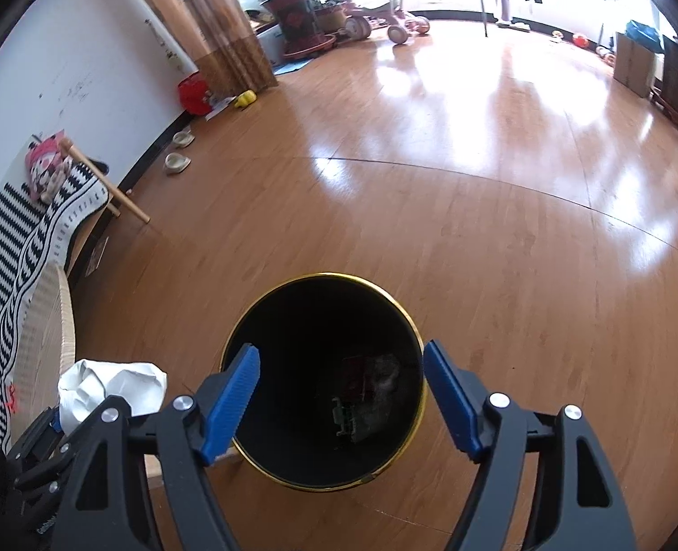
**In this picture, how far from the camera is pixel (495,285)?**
0.498 m

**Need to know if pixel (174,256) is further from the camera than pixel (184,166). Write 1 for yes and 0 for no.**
0

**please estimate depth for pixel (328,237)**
0.680 m

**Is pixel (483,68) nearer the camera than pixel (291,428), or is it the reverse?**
Pixel (291,428)

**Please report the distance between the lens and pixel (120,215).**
1.312 m

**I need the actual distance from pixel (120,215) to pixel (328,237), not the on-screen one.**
1.536 m

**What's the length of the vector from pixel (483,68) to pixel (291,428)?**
1.609 m

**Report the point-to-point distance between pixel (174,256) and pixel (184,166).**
0.638 m

